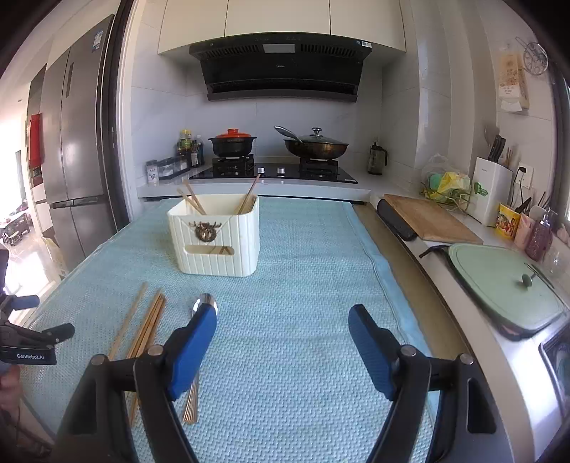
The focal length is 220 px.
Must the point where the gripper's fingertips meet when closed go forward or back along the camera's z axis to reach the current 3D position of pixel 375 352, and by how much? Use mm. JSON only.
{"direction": "back", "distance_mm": 52}

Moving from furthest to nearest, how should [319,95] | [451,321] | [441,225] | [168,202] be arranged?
[319,95] > [168,202] > [441,225] > [451,321]

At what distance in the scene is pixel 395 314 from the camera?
316 mm

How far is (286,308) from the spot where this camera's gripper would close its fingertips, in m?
0.215

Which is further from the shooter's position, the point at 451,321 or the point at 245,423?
the point at 451,321

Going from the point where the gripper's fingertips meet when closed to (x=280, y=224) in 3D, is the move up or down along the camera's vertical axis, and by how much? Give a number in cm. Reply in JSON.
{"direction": "up", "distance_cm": 9.9}

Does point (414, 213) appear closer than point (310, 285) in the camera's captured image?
No

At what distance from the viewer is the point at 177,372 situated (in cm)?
6.0

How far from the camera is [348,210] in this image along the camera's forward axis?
0.726 meters

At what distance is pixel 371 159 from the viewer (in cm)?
113.6

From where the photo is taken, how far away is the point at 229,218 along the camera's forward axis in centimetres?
34.3

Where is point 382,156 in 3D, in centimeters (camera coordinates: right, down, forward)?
(57.5, -51.6, 108.1)

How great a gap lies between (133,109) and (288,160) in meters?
0.950

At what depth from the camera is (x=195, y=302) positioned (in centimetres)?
33.1

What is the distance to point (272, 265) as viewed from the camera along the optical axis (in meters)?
0.441

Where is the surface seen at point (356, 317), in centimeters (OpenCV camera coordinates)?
(3.8, 3.6, 10.3)

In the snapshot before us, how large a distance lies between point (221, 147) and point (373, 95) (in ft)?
3.202

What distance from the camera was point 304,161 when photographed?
0.986 metres

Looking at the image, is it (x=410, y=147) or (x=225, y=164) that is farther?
(x=225, y=164)

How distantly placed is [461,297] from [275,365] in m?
0.309

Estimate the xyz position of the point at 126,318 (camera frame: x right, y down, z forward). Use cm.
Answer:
(-25.9, 12.1, 28.4)

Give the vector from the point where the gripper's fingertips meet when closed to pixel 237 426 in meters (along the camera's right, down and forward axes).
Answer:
(-0.048, 0.154, 0.041)

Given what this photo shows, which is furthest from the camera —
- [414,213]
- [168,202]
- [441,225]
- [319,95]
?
[319,95]

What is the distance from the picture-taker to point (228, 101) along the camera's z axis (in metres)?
1.118

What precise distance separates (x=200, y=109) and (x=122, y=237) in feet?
3.435

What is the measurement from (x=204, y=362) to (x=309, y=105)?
1.352 metres

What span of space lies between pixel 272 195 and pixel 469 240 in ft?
2.233
